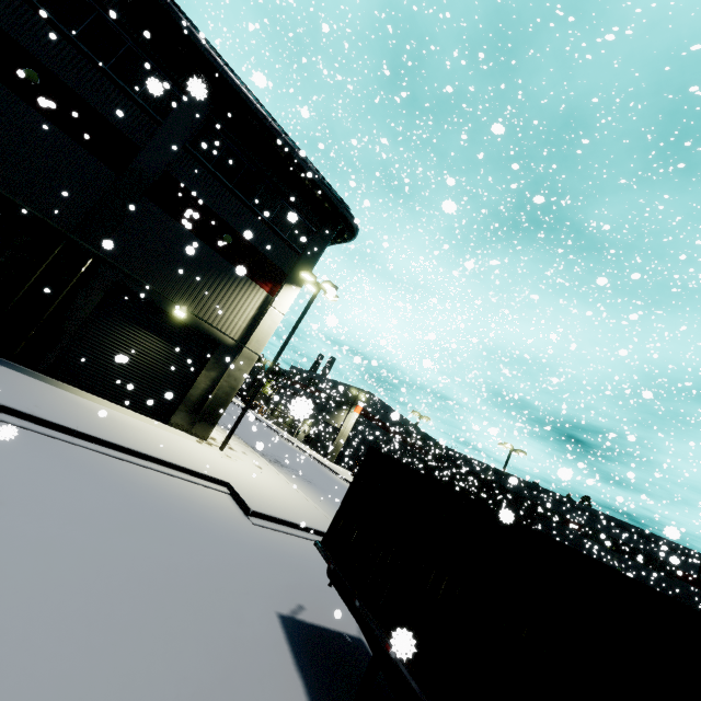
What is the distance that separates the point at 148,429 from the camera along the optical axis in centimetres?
1352

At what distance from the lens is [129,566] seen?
19.0 ft

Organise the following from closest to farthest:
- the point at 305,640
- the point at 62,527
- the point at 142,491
the point at 62,527, the point at 305,640, the point at 142,491

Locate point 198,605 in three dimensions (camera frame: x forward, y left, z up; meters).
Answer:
(5.80, 2.51, -4.21)

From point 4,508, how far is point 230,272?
13.0 meters

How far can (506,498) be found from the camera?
44.1 m

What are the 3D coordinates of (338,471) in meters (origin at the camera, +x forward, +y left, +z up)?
(39.84, 1.31, -13.76)

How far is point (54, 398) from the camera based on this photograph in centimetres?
1114

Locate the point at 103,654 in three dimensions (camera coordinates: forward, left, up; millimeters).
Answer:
(4074, 2871, -3533)

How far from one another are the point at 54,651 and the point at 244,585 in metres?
3.78

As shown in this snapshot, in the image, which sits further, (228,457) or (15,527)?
(228,457)

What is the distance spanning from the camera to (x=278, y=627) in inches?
251

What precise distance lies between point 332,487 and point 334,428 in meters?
24.5

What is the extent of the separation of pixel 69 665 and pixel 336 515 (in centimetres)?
432

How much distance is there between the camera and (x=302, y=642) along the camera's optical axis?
6328 mm

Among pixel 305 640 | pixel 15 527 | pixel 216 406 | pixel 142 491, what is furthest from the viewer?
pixel 216 406

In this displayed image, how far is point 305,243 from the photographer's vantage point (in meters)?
19.4

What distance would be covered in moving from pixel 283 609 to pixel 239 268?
22.2ft

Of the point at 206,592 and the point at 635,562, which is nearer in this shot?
the point at 206,592

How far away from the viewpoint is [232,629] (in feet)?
18.6

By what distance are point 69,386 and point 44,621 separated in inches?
474

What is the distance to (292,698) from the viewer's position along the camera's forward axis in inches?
195

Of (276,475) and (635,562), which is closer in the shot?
(276,475)
